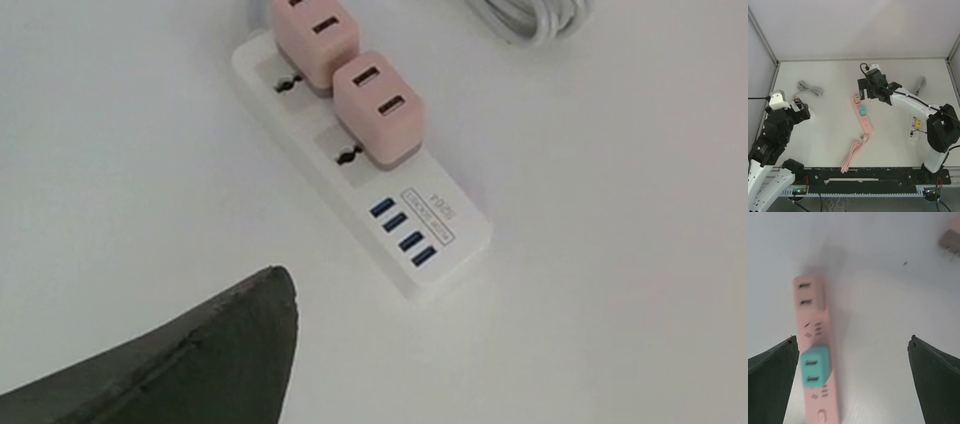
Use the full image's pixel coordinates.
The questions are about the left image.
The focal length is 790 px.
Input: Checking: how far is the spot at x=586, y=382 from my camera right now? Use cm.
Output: Roughly 38.8 centimetres from the viewpoint.
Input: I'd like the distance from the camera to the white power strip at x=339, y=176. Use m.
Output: 0.393 metres.
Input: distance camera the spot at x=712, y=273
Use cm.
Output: Approximately 41.0 centimetres.
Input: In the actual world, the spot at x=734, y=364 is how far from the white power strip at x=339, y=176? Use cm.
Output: That's roughly 22.6 centimetres.
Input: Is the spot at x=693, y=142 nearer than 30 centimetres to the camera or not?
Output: no
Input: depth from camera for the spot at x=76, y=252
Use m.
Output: Depth: 0.410 metres.
